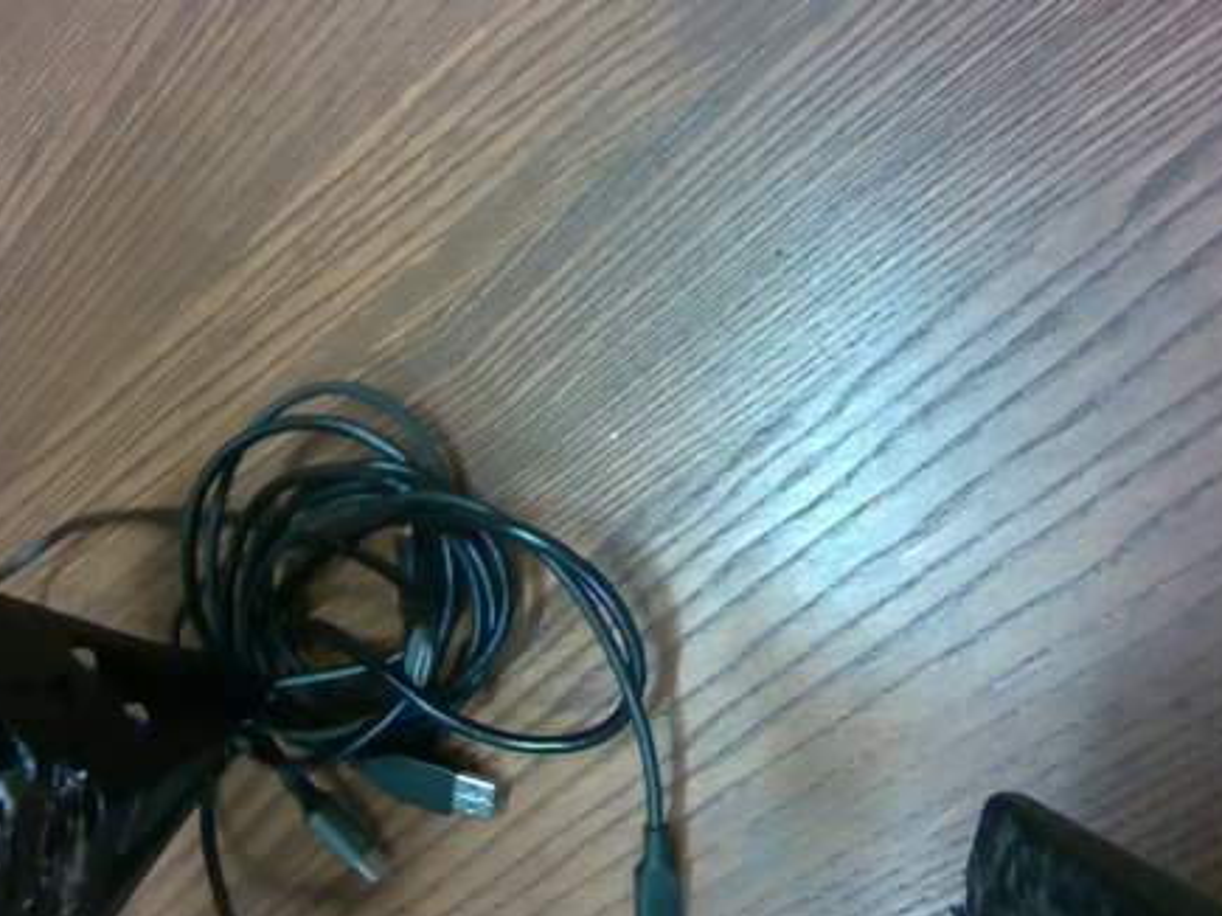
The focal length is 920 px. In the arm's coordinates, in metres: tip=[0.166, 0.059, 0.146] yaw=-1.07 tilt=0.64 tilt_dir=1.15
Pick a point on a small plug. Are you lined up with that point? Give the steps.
Small plug: at (655, 875)
Where the gripper would land if it went straight down: (781, 671)
Gap right in the picture ≈ -0.032 m
Gap up in the picture ≈ -0.056 m
Picture right, in the arm's axes = (cos(yaw), sin(yaw)) = (cos(-1.07), sin(-1.07)) = (0.480, -0.877)
Picture up, in the arm's axes = (-sin(yaw), cos(yaw)) = (0.877, 0.480)
Move = gap right * picture right + gap up * picture up = -0.032 * (0.480, -0.877) + (-0.056) * (0.877, 0.480) = (-0.064, 0.001) m
Target = tip + move = (0.166, 0.059) + (-0.064, 0.001) = (0.102, 0.060) m
Distance to move = sqrt((-0.064)^2 + 0.001^2) = 0.064 m
Lined up (within 0.02 m)? 0.064 >= 0.02, so no
